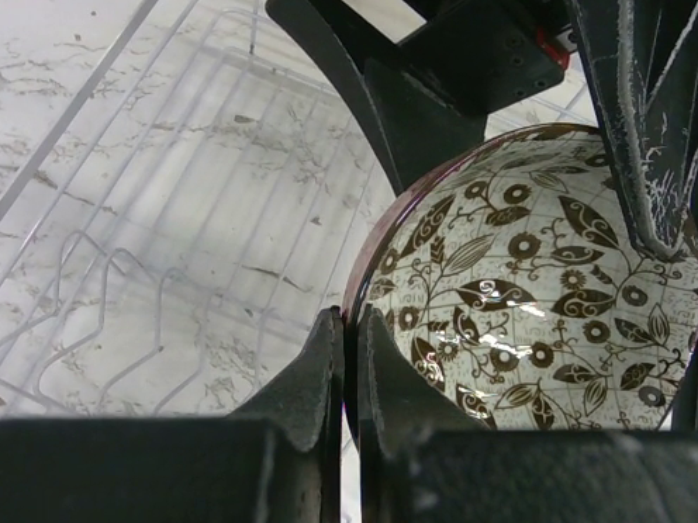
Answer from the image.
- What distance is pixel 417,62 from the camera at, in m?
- Around 0.209 meters.
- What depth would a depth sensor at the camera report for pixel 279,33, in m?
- Around 0.464 meters.
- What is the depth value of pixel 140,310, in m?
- Around 0.357 meters.
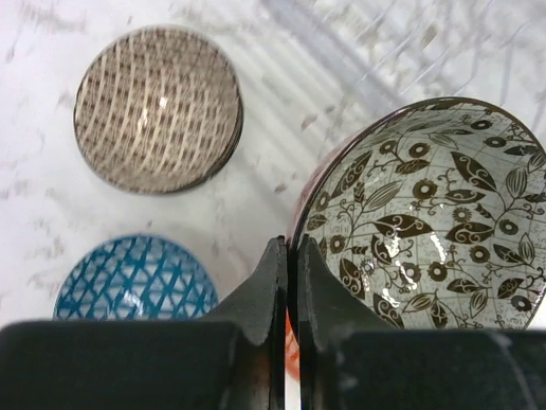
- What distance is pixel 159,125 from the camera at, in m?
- Around 0.335 meters.
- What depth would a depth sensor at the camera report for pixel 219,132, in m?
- Around 0.320 meters.
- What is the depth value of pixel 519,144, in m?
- Around 0.152 meters.
